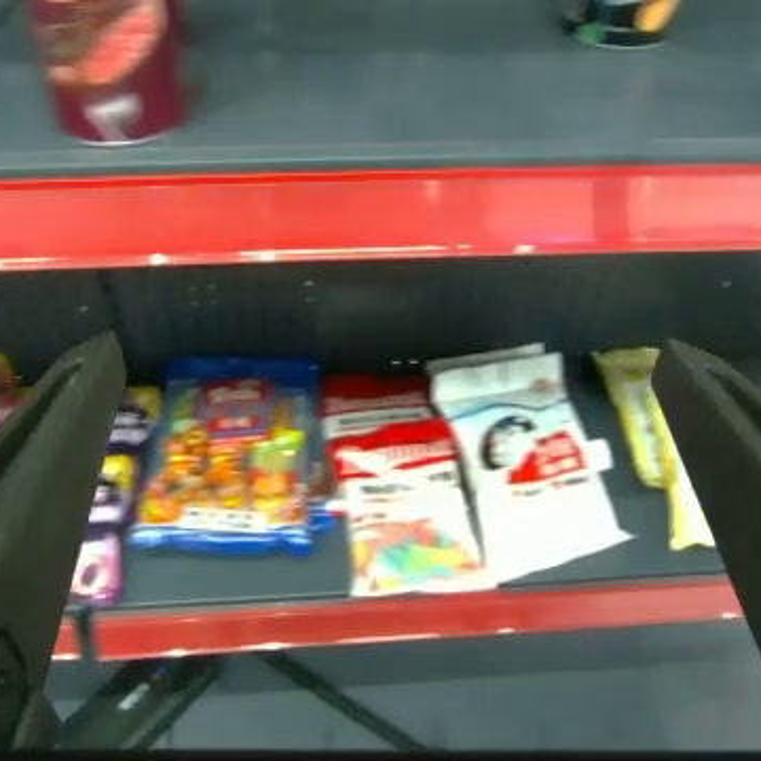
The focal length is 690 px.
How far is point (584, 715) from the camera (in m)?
0.93
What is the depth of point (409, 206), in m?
0.32
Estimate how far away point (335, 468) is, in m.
0.67
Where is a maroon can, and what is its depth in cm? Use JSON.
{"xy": [104, 39], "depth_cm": 29.5}
